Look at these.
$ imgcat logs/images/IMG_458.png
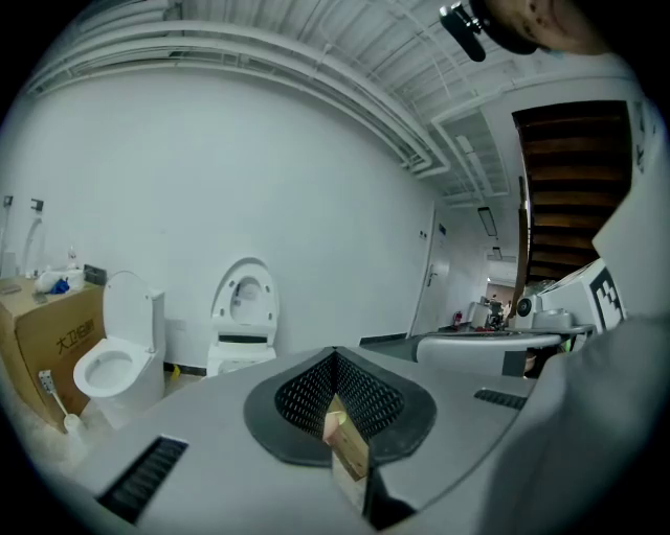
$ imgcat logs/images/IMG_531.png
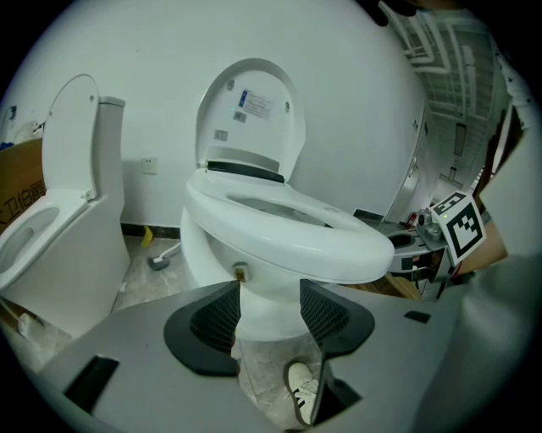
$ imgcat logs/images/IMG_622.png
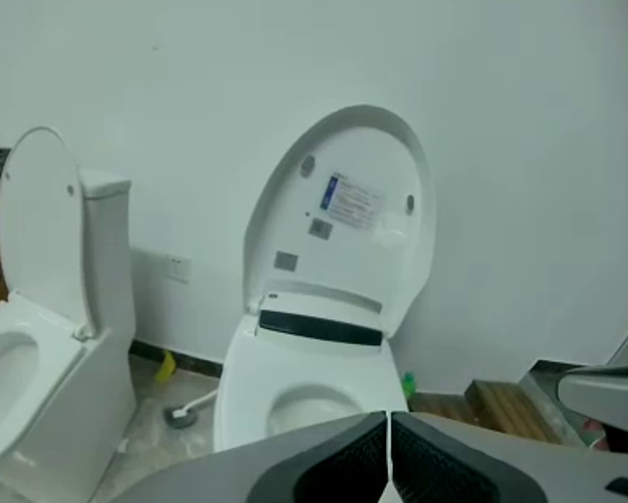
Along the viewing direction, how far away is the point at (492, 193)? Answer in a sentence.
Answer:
The estimated depth of the point at (492, 193) from the camera is 62 centimeters.
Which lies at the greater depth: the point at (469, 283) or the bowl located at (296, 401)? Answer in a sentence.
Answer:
From the camera's viewpoint, the farther of the point at (469, 283) and the bowl located at (296, 401) is the point at (469, 283).
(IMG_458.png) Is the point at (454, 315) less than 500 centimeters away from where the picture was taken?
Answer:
Yes.
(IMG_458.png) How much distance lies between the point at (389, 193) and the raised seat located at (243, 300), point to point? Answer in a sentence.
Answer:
The real-world distance between the point at (389, 193) and the raised seat located at (243, 300) is approximately 181 centimeters.
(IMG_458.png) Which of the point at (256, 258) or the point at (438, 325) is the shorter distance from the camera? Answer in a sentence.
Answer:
The point at (256, 258) and the point at (438, 325) differ in depth, and the closer of them is the point at (256, 258).
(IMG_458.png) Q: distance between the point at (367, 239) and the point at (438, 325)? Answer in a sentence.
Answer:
As the crow flies, the point at (367, 239) to the point at (438, 325) is 243 centimeters.
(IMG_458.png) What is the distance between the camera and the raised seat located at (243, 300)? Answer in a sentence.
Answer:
From the lens, the raised seat located at (243, 300) is about 94 centimeters away.
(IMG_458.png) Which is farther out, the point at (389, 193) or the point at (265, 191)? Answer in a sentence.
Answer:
In terms of distance to the camera, between the point at (389, 193) and the point at (265, 191) the larger belongs to the point at (389, 193).
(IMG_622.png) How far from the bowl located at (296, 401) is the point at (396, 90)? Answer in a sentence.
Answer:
Measured point to point, the point at (396, 90) and the bowl located at (296, 401) are 80 centimeters apart.
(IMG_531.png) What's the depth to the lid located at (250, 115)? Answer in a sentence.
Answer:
The scene depth at the lid located at (250, 115) is 43 centimeters.
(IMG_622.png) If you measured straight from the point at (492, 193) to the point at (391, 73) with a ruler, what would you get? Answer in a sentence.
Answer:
Taking depth into account, the point at (492, 193) and the point at (391, 73) are 46 centimeters apart.
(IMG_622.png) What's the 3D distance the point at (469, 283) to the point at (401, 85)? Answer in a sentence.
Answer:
The real-world distance between the point at (469, 283) and the point at (401, 85) is approximately 66 centimeters.
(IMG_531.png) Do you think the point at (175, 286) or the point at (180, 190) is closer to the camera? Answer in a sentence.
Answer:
Between the point at (175, 286) and the point at (180, 190), the one that comes first in depth is the point at (175, 286).
